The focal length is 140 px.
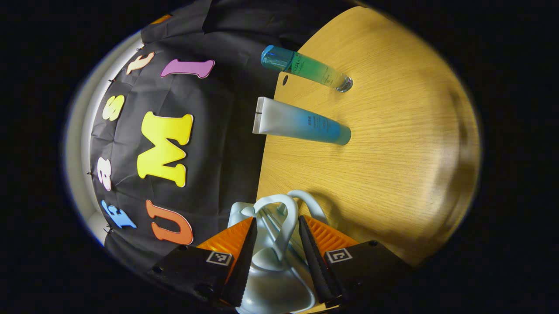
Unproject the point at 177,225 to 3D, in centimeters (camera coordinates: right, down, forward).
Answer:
(-50.9, 38.2, 47.4)

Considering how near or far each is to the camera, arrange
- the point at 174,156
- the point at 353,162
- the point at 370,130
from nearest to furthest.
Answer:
the point at 370,130, the point at 353,162, the point at 174,156

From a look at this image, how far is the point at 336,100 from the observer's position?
18.7cm

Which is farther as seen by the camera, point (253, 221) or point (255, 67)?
point (255, 67)

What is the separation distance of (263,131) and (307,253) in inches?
4.67

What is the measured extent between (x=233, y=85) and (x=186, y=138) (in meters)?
0.34

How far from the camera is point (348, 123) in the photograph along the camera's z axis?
6.43 inches

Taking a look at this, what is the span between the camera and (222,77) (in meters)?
0.50

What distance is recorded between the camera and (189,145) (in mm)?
490

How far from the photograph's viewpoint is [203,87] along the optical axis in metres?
0.48

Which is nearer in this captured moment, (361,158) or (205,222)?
(361,158)

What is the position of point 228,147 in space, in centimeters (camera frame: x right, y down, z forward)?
(-20.4, -5.3, 53.7)

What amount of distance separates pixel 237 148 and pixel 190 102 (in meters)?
0.33

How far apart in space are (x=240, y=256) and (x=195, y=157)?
0.55 m

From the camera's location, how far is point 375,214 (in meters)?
0.10

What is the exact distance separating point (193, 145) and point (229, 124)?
186mm

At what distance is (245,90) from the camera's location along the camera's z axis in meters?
0.54

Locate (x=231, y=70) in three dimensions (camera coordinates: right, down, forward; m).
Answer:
(-0.227, -0.479, 0.505)

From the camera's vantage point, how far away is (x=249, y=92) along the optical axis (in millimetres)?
545

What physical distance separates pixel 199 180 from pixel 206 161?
0.327 feet

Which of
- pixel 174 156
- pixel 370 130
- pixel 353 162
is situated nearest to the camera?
pixel 370 130

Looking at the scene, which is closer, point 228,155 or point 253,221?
point 253,221

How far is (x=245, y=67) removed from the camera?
52.1 centimetres
